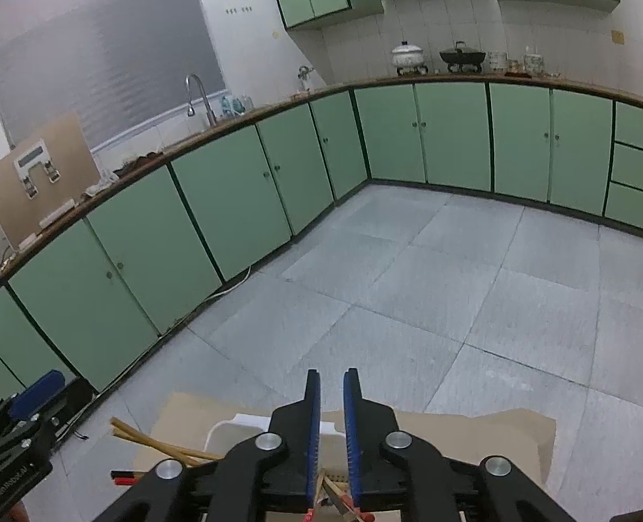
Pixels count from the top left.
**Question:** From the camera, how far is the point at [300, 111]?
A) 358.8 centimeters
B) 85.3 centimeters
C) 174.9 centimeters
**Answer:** C) 174.9 centimeters

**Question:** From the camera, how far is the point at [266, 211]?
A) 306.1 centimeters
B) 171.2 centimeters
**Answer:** B) 171.2 centimeters

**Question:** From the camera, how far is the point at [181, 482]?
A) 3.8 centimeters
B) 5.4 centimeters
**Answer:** B) 5.4 centimeters

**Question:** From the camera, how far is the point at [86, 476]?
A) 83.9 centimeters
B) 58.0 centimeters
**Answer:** A) 83.9 centimeters

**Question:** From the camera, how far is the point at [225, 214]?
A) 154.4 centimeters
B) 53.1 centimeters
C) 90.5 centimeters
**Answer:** A) 154.4 centimeters

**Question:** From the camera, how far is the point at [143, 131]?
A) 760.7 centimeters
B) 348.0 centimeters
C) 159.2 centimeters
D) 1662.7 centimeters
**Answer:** C) 159.2 centimeters

